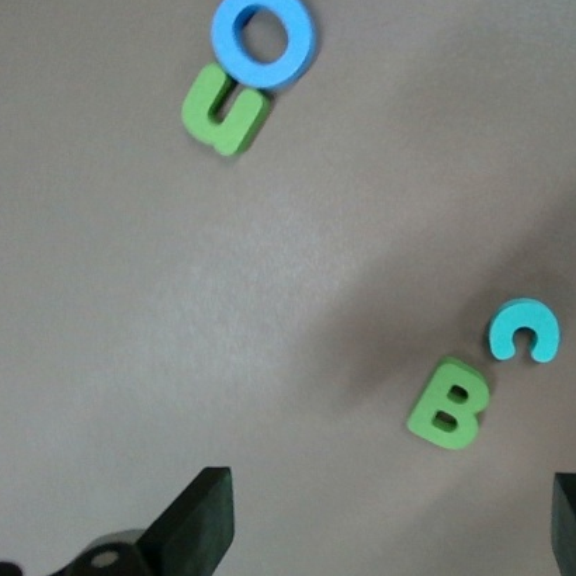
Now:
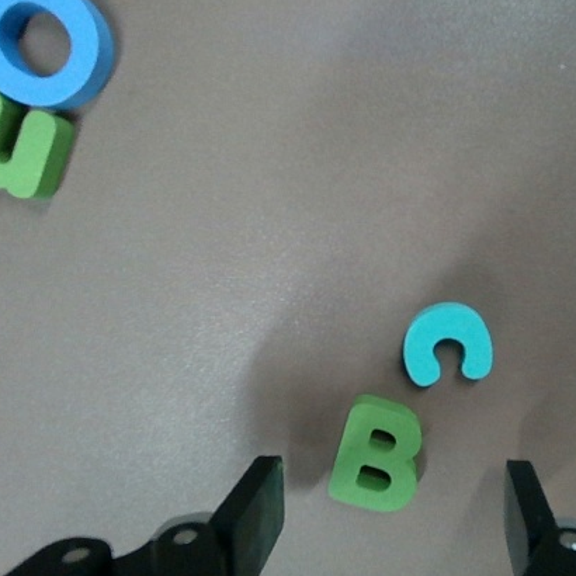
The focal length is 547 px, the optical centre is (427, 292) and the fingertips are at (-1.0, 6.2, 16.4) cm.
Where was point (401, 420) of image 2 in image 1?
[475, 382]
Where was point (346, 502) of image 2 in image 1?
[419, 435]
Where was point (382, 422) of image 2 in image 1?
[461, 380]
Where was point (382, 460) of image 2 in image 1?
[455, 409]
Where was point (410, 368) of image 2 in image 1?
[493, 345]
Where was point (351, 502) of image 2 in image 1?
[424, 436]
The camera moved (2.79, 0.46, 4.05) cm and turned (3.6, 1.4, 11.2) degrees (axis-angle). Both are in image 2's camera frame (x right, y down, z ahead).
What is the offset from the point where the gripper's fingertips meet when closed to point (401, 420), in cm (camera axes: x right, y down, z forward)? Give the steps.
In image 1: (475, 382)
Lens distortion: small
With the camera's turn undone = (475, 382) rotated by (-3.6, -1.4, -11.2) degrees = (482, 407)
Disparity in x = 482 - 401 = 81 px
Pixels from centre = 482 - 427 = 55 px
Depth = (focal length * move right - pixels from centre * move ahead) / disparity = (547 * 2.79 - 55 * 4.05) / 81 = (1526.13 - 222.75) / 81 = 1303.38 / 81 = 16.1 cm
Right of the camera = (x - centre x) * depth / focal length = (401 - 427) * 16.1 / 547 = -0.8 cm
Down from the camera = (y - centre y) * depth / focal length = (420 - 292) * 16.1 / 547 = 3.8 cm
From the fingertips = (right, down, depth) - fingertips = (-0.8, 3.8, 16.1) - (-1.0, 6.2, 16.4) = (0.2, -2.4, -0.3) cm
If I closed now, would that point be between the fingertips? no
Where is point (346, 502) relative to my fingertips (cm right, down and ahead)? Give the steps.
In image 1: (419, 435)
Lens distortion: small
With the camera's turn undone = (419, 435) rotated by (-3.6, -1.4, -11.2) degrees = (437, 472)
Disparity in x = 437 - 346 = 91 px
Pixels from centre = 437 - 427 = 10 px
Depth = (focal length * move right - pixels from centre * move ahead) / disparity = (547 * 2.79 - 10 * 4.05) / 91 = (1526.13 - 40.5) / 91 = 1485.63 / 91 = 16.3 cm
Right of the camera = (x - centre x) * depth / focal length = (346 - 427) * 16.3 / 547 = -2.4 cm
Down from the camera = (y - centre y) * depth / focal length = (502 - 292) * 16.3 / 547 = 6.3 cm
From the fingertips = (right, down, depth) - fingertips = (-2.4, 6.3, 16.3) - (-1.0, 6.2, 16.4) = (-1.4, 0.1, -0.1) cm
If I closed now, would that point be between the fingertips? yes
